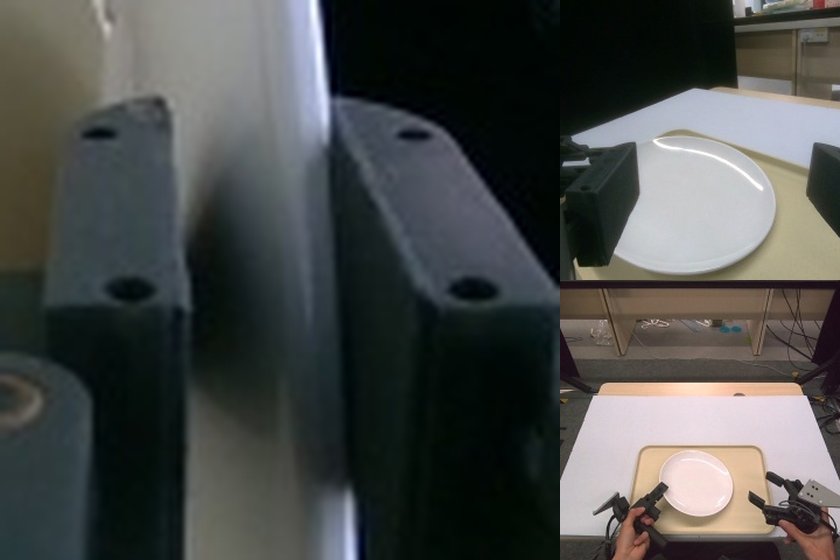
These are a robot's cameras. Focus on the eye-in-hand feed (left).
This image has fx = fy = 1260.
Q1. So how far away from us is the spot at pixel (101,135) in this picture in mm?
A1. 110 millimetres

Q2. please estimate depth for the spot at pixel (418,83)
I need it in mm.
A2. 1452 millimetres

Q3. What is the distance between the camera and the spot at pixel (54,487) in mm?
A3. 63 millimetres

